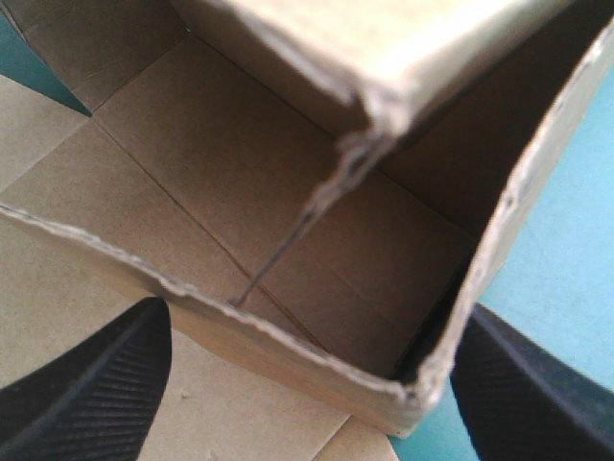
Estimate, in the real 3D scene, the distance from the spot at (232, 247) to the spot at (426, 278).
approximately 106 mm

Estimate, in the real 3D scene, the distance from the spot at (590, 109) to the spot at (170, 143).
approximately 248 mm

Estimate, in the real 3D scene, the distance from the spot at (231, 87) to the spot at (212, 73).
approximately 18 mm

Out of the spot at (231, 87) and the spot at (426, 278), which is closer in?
the spot at (426, 278)

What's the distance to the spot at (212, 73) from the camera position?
approximately 315 mm

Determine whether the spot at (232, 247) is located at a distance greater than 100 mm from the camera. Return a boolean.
true

